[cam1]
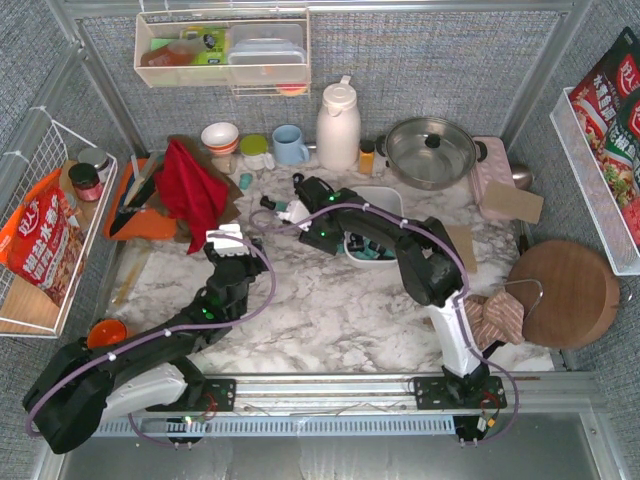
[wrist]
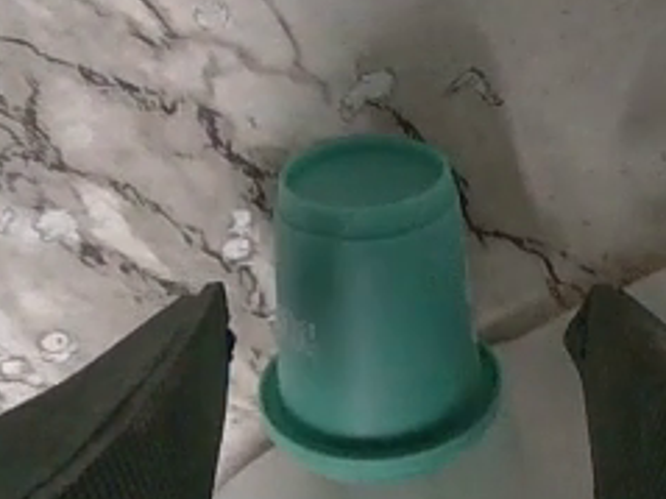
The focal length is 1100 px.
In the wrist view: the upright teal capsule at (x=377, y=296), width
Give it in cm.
Roughly 2.8 cm.
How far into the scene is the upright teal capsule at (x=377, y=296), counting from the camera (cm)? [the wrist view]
Roughly 14.8 cm.
